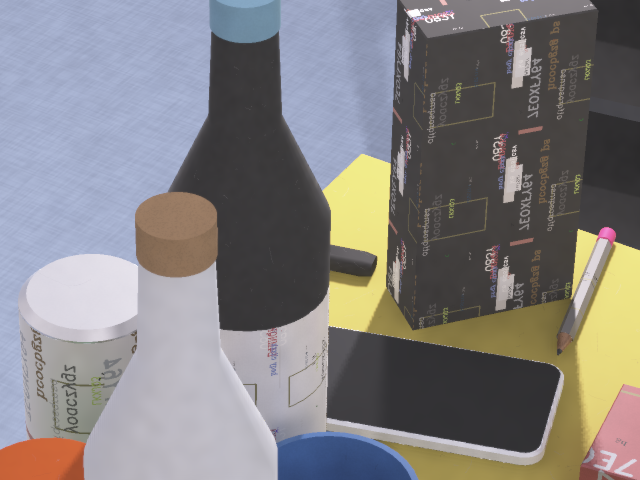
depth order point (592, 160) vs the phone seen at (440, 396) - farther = Point (592, 160).
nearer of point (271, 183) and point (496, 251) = Point (271, 183).
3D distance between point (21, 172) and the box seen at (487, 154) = 4.9 feet.
